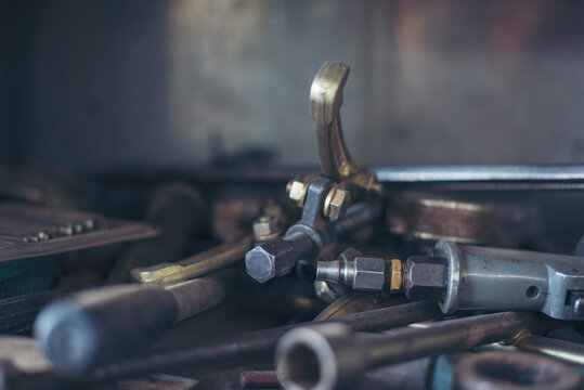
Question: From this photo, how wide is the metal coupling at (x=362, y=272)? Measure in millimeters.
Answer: I'd estimate 18mm.

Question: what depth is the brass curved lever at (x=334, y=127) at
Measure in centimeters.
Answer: Looks like 43.7cm.

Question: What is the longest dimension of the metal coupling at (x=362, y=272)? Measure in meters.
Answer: Around 0.048m long.

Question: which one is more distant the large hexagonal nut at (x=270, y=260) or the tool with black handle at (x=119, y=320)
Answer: The more distant is the large hexagonal nut.

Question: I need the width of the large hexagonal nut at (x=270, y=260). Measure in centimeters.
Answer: roughly 1.9cm

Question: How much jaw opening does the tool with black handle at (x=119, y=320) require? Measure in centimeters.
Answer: I'd estimate 3.1cm.

